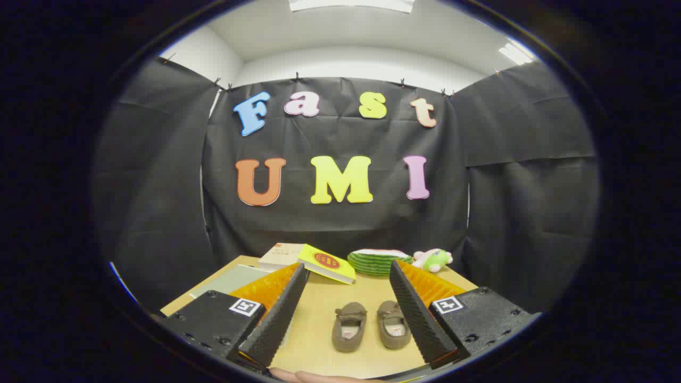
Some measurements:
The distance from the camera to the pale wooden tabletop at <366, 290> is 0.62 m.
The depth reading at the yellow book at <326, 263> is 0.71 m.
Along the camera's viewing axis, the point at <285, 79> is 0.95 m out.
